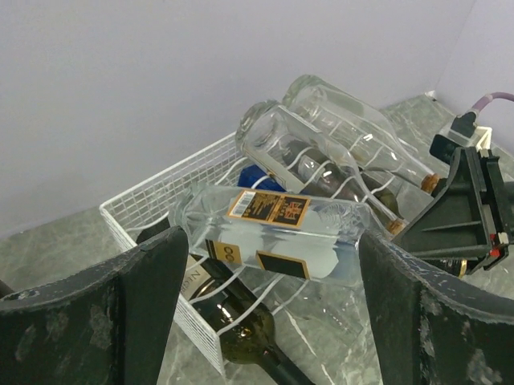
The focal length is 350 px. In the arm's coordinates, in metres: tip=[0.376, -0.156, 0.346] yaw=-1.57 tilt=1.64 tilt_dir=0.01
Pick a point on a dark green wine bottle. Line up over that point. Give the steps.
Dark green wine bottle: pixel (248, 341)
Spot straight below the gripper: below the picture
Gap right in the picture: about -0.017 m
Gap up in the picture: about 0.052 m
Picture right, in the arm's axes = (cos(yaw), sin(yaw)) = (cos(-1.57), sin(-1.57)) = (0.001, -1.000)
Picture up, in the arm's axes = (-sin(yaw), cos(yaw)) = (1.000, 0.001)
Move = gap right * picture right + gap up * picture up = -0.017 * (0.001, -1.000) + 0.052 * (1.000, 0.001) = (0.052, 0.017) m
Goal = tip + move = (0.376, -0.156) + (0.052, 0.017) = (0.428, -0.139) m
Distance to move = sqrt(0.052^2 + 0.017^2) = 0.055 m
Lined up to begin with (within 0.02 m)? 0.055 >= 0.02, so no
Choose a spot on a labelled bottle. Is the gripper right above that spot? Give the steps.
Labelled bottle: pixel (356, 126)
Spot straight below the gripper: below the picture
Gap right in the picture: about 0.119 m
Gap up in the picture: about 0.340 m
Picture right, in the arm's axes = (cos(yaw), sin(yaw)) = (cos(-1.57), sin(-1.57)) = (0.001, -1.000)
Picture up, in the arm's axes = (-sin(yaw), cos(yaw)) = (1.000, 0.001)
Move = gap right * picture right + gap up * picture up = 0.119 * (0.001, -1.000) + 0.340 * (1.000, 0.001) = (0.340, -0.119) m
Goal = tip + move = (0.376, -0.156) + (0.340, -0.119) = (0.716, -0.275) m
Distance to move = sqrt(0.340^2 + (-0.119)^2) = 0.360 m
Lined up (within 0.02 m)? 0.360 >= 0.02, so no
